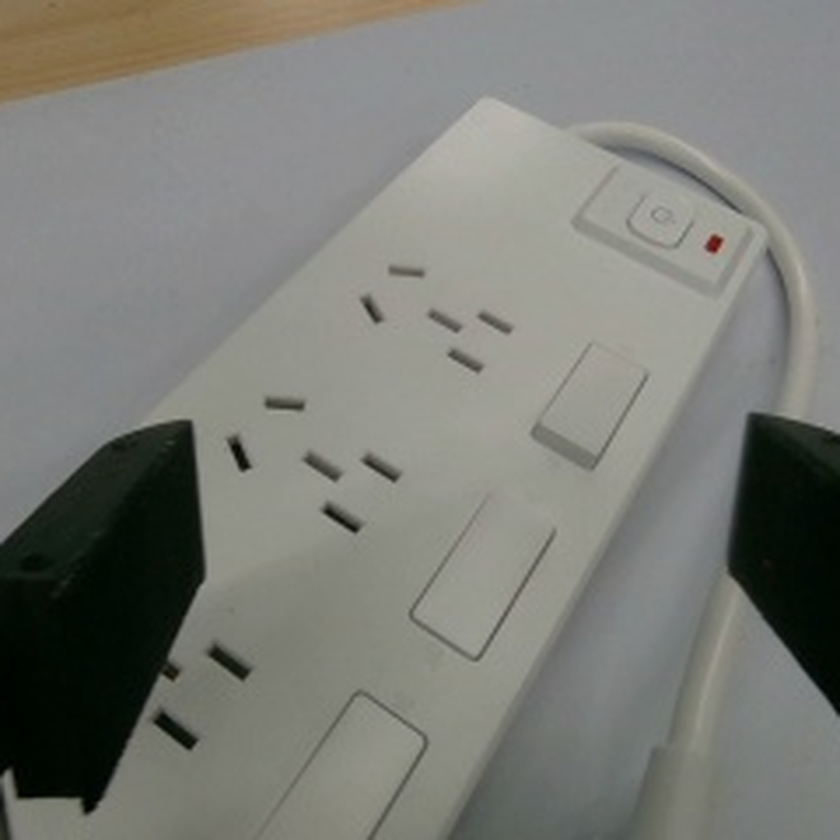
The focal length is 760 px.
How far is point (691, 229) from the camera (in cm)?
18.5
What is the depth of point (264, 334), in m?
0.160
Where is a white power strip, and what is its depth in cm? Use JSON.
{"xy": [432, 407], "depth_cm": 15.3}
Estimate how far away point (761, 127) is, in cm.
25.2
